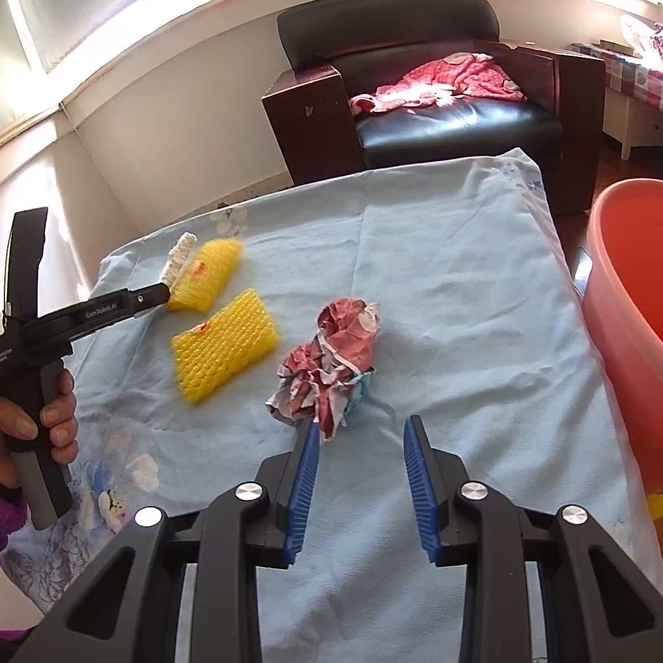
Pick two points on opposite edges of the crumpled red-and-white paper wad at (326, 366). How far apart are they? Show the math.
Real span ≈ 7.7 cm
Edge pixels: (299, 420), (362, 299)
Span in pixels = √((362 − 299)² + (420 − 299)²) = 136 px
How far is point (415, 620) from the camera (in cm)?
10.6
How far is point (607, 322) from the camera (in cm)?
14.5
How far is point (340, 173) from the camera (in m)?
0.749
